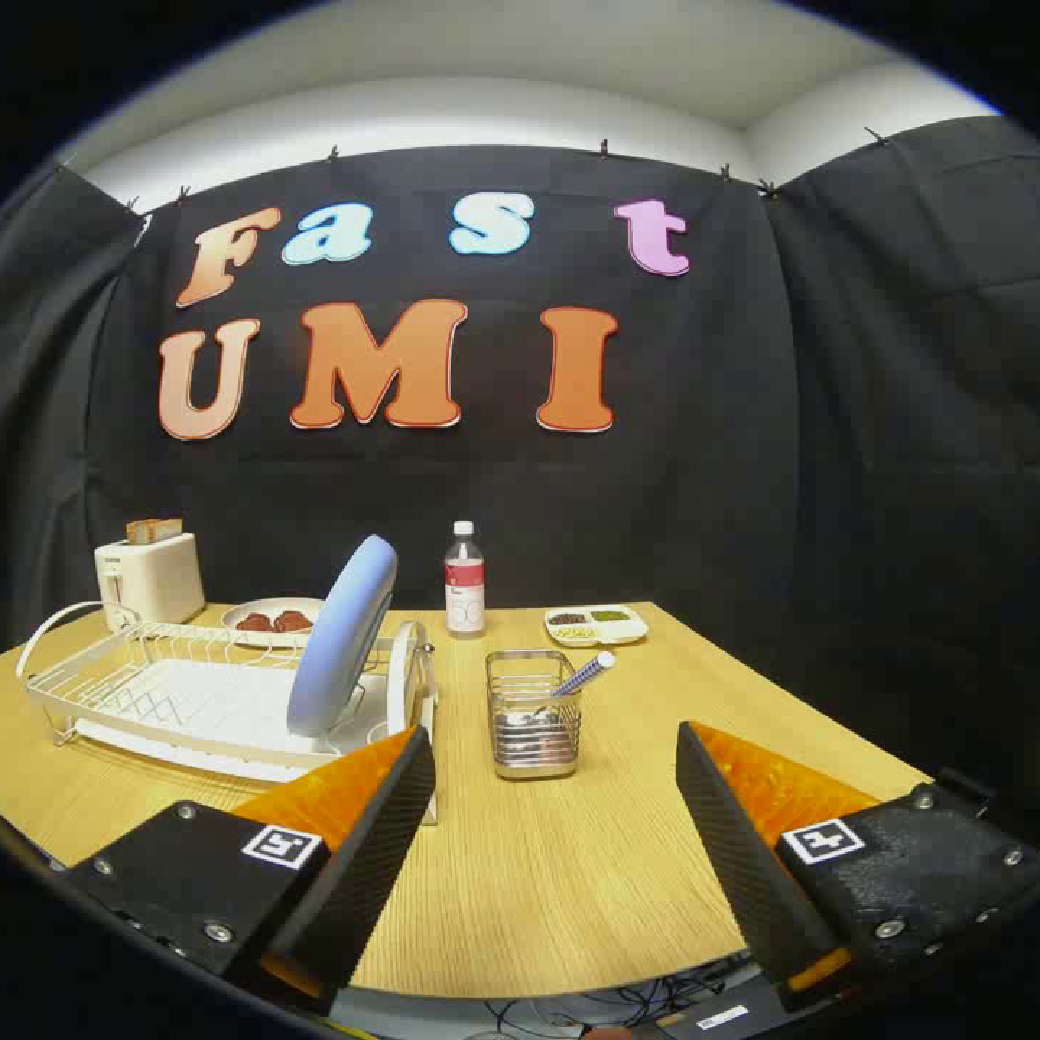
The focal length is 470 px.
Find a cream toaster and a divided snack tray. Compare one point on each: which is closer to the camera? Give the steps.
Cream toaster: at (148, 577), depth ≈ 53.2 cm
Divided snack tray: at (597, 624), depth ≈ 70.2 cm
Depths: 53.2 < 70.2
Closer to the camera: cream toaster
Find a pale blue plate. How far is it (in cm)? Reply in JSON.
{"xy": [345, 636], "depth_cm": 27.3}
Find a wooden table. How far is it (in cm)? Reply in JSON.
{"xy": [552, 881], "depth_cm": 20.7}
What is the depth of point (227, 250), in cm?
74.1
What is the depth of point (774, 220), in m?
0.832
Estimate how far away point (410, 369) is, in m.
0.833
